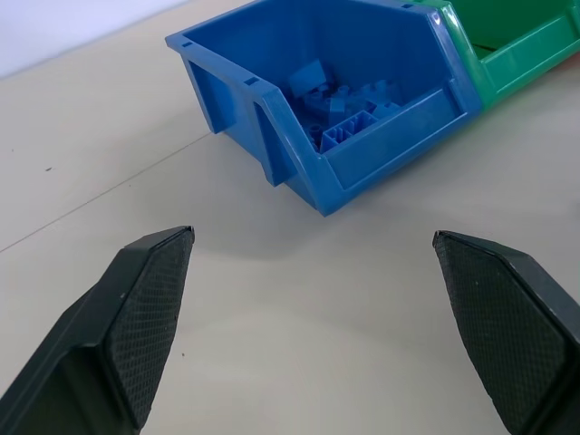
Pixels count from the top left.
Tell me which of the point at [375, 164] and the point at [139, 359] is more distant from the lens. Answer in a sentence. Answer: I think the point at [375, 164].
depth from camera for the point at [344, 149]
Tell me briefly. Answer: 0.181 m or so.
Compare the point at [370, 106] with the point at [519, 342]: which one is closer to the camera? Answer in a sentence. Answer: It's the point at [519, 342].
